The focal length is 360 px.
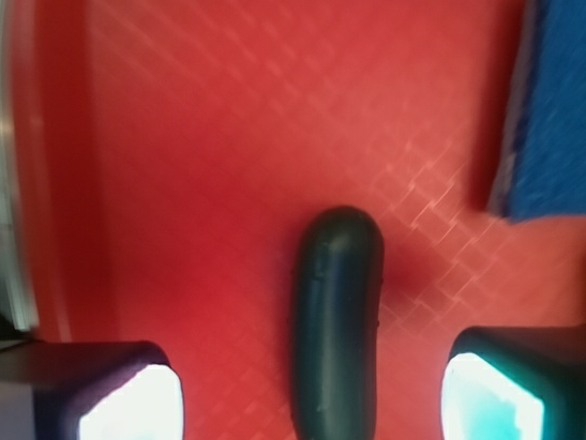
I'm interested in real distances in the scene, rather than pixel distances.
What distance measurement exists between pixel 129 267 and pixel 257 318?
47 mm

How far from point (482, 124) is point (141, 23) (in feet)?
0.376

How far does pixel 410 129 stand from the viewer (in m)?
0.115

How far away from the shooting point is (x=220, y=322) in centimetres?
12.1

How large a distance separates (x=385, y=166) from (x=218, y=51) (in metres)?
0.064

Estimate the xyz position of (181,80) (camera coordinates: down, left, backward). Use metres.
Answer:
(-0.044, 0.035, -0.112)

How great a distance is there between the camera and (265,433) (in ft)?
0.410

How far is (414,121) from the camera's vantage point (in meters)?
0.115

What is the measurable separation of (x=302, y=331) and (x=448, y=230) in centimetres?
6.0

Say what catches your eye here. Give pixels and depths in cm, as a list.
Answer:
- pickle (340, 338): 10.5 cm

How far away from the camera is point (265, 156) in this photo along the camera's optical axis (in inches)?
4.55

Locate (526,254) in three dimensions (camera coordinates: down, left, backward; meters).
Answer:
(0.012, -0.082, -0.120)

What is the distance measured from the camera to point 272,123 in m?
0.114

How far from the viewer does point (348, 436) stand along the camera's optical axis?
0.349ft

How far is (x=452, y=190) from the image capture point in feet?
0.385
